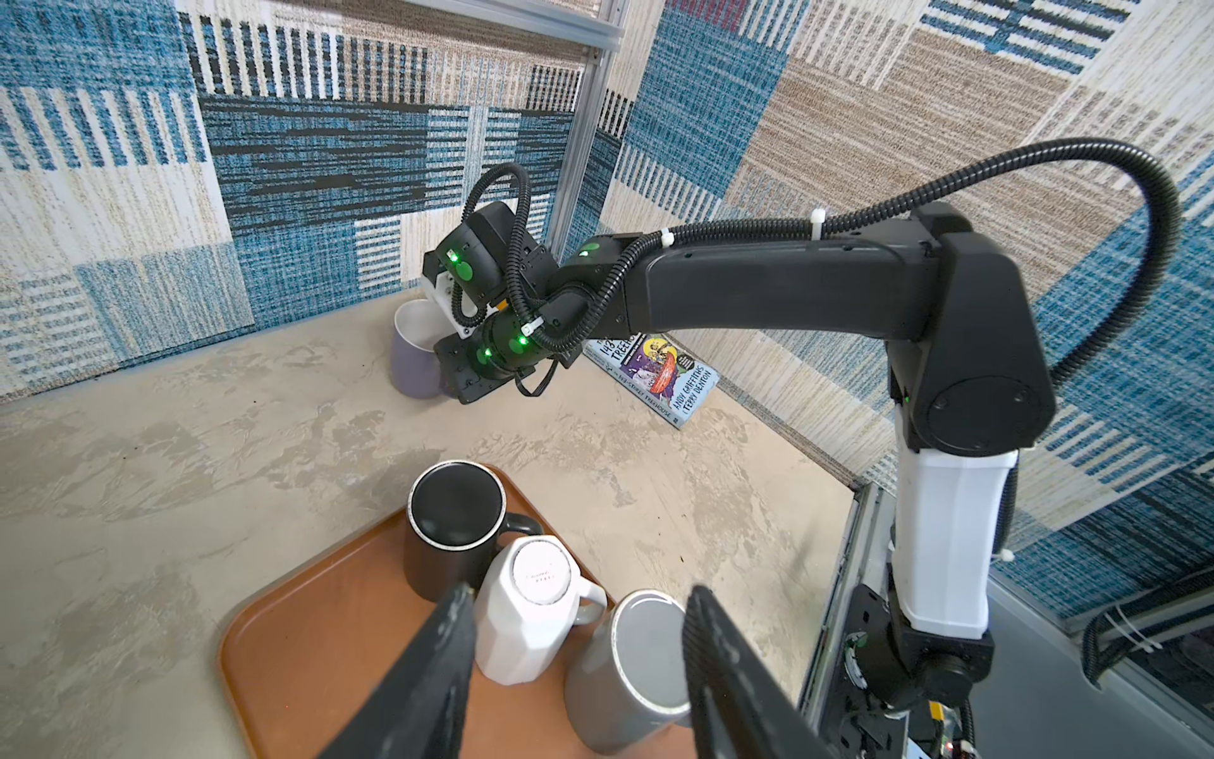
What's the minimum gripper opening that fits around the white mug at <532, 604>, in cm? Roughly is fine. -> ~7 cm
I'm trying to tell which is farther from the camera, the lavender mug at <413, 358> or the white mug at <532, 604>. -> the lavender mug
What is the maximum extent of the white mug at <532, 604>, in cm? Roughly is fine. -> ~12 cm
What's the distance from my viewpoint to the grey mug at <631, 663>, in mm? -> ~294 mm
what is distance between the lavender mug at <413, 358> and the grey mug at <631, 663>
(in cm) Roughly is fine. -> ~36 cm
